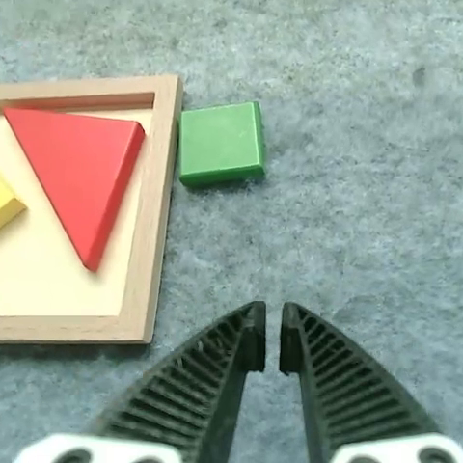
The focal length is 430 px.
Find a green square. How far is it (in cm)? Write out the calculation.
Location: (220, 139)
Endpoints: (180, 149), (262, 139)
Size in the image = sqrt((262 - 180)**2 + (149 - 139)**2) = 83 px
Physical size ~ 3.5 cm
Depth = focal length * physical size / size in the image = 430 * 3.5 / 83 = 18.1 cm
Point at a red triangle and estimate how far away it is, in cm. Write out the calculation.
Location: (81, 156)
Endpoints: (46, 191), (142, 141)
Size in the image = sqrt((142 - 46)**2 + (191 - 141)**2) = 108 px
Physical size ~ 4.4 cm
Depth = focal length * physical size / size in the image = 430 * 4.4 / 108 = 17.5 cm
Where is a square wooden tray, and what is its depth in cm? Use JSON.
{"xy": [36, 294], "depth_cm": 17.0}
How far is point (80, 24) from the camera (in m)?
0.228
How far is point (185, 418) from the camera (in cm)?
8.2
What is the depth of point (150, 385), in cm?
8.9
